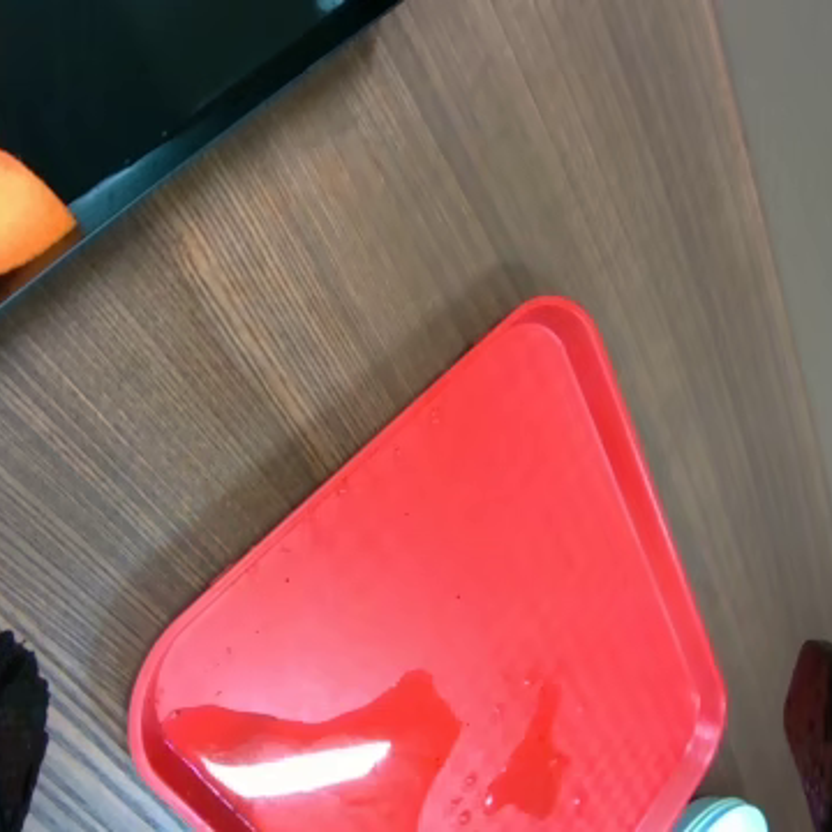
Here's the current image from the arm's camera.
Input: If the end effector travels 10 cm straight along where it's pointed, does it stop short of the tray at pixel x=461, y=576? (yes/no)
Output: yes
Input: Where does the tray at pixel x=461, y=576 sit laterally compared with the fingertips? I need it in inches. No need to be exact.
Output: Just about 1 in to the right.
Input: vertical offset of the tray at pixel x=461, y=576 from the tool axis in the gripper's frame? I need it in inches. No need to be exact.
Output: Go 7 in down.
